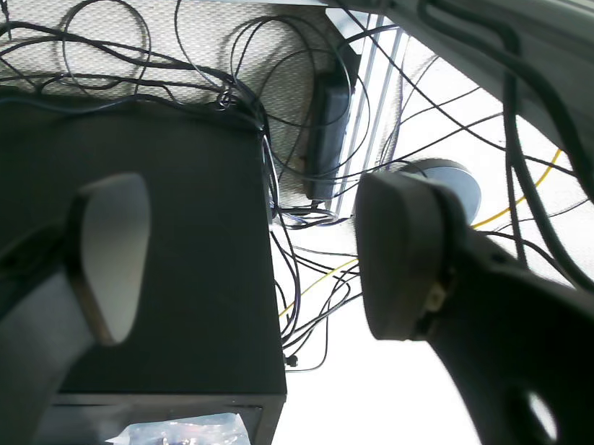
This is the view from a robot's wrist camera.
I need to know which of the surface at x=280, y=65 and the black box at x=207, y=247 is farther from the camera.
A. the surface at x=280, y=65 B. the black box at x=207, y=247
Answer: A.
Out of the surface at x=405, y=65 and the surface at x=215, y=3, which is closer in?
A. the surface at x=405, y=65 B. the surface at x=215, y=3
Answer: B.
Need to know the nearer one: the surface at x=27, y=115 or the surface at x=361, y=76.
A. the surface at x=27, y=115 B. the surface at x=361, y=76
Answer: A.
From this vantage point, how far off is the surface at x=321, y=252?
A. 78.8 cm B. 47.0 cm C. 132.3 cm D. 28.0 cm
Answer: A.
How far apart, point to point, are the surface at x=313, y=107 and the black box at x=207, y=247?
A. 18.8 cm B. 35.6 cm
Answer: B.
